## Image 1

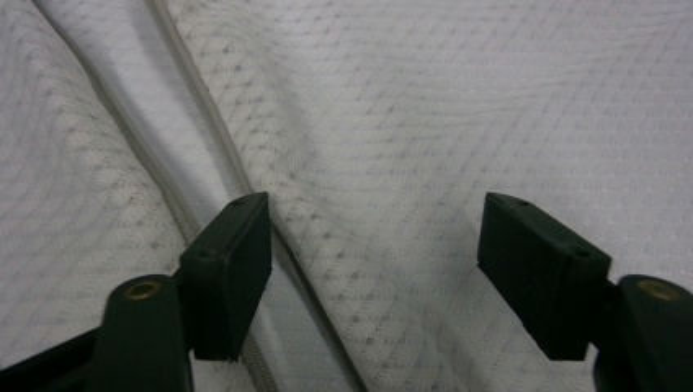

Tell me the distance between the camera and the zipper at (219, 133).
approximately 0.113m
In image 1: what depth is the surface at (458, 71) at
approximately 0.122m
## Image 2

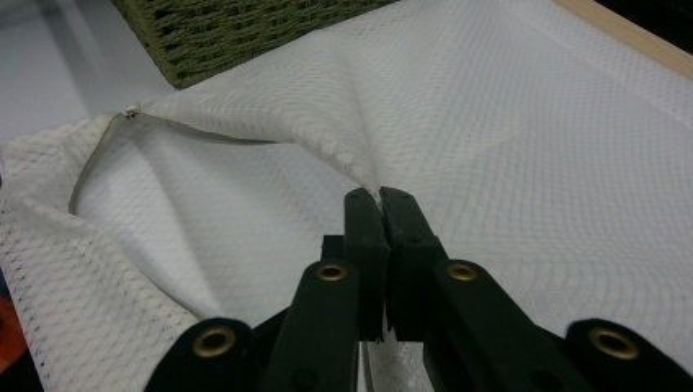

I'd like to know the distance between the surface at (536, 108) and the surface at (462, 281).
approximately 0.257m
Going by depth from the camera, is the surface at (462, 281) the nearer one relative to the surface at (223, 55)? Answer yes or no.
yes
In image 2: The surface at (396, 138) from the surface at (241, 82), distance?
approximately 0.118m
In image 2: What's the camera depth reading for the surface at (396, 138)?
approximately 0.252m
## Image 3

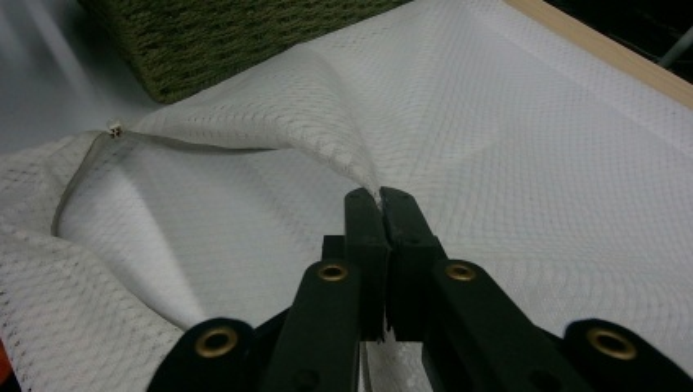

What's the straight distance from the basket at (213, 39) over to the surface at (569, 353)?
approximately 0.286m
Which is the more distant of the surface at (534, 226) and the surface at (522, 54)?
the surface at (522, 54)
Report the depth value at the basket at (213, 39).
approximately 0.264m
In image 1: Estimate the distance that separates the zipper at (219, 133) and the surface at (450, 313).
approximately 0.089m
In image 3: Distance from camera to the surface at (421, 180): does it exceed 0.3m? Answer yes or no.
no
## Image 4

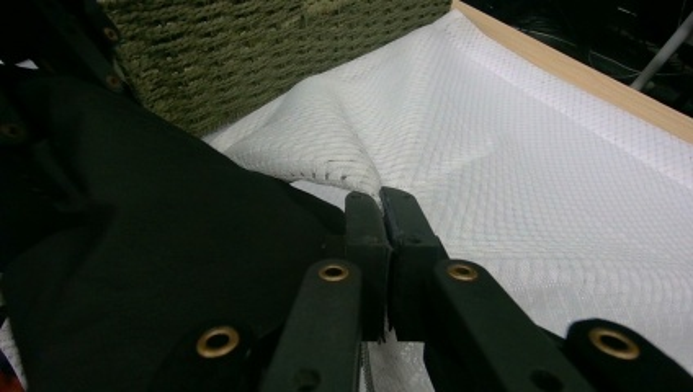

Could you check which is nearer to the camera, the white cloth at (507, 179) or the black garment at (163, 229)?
the black garment
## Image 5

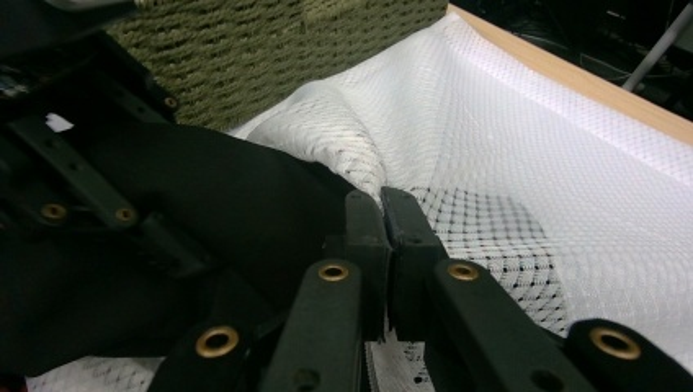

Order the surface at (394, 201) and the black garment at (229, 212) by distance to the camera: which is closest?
the surface at (394, 201)
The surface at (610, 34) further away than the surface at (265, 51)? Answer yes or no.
yes
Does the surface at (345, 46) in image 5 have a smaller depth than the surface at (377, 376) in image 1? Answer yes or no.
no
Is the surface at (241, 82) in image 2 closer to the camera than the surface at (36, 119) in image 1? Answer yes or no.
no
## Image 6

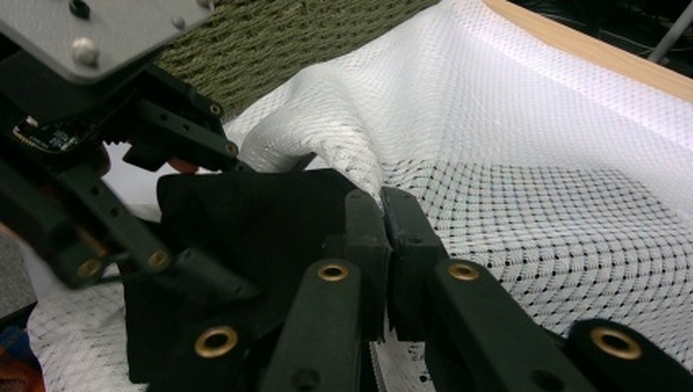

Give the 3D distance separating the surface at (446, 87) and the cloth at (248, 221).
approximately 0.238m
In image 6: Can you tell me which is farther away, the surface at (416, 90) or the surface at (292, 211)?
the surface at (416, 90)
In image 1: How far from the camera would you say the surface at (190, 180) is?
approximately 0.110m
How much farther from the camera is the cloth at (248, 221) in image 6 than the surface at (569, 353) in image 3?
0.115m
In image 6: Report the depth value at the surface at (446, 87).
approximately 0.328m
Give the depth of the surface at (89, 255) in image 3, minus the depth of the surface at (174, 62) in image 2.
-0.065m
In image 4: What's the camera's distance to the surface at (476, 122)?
approximately 0.324m
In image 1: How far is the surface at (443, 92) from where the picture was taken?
approximately 0.119m
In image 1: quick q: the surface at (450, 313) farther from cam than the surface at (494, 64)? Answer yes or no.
no
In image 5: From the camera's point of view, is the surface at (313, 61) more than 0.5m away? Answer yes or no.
no
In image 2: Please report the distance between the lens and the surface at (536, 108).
approximately 0.276m
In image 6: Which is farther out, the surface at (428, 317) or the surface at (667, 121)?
the surface at (667, 121)
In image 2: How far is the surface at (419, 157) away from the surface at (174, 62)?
approximately 0.189m
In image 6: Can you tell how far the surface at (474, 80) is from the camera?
approximately 0.335m
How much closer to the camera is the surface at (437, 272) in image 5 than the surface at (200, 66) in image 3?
0.197m
